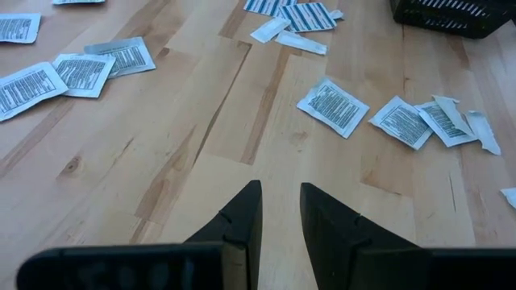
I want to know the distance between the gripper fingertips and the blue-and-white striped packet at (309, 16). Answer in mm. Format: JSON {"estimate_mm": 302}
